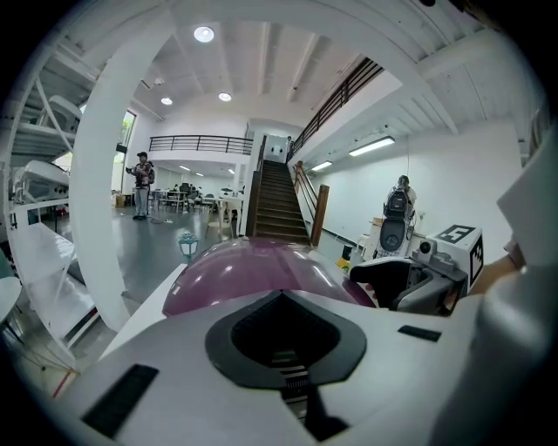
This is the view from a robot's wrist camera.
### How much distance separates the camera from point (238, 219), in meters? Answer in a sentence.
I'd estimate 2.56m.

### How much more remote from the camera is point (269, 114) than point (359, 186), in meters? Answer in a sentence.
Depth difference is 2.29m.

### Is point (231, 162) nearer than 12m to the camera or not?
yes

